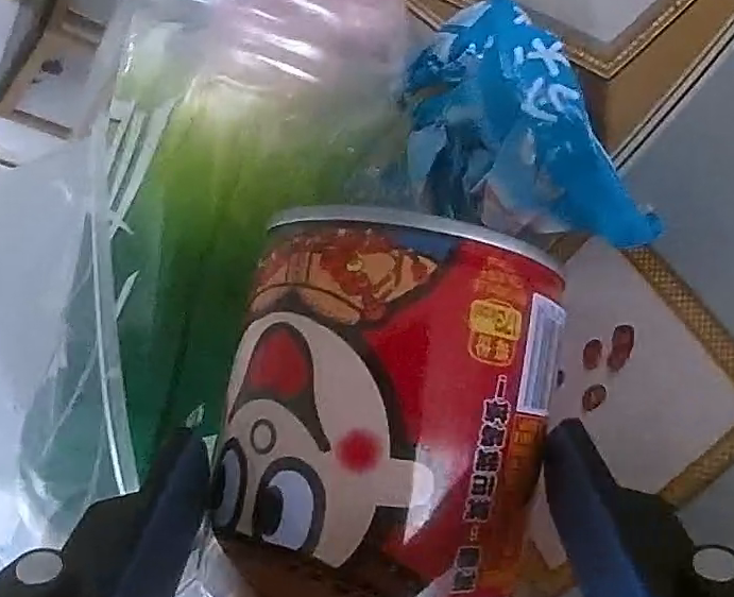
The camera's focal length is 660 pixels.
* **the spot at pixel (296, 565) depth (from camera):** 9.7 cm
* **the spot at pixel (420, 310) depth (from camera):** 10.0 cm
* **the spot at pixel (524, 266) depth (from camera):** 10.5 cm
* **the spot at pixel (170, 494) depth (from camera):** 9.8 cm
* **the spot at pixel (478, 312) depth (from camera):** 10.1 cm
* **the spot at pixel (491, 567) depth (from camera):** 10.2 cm
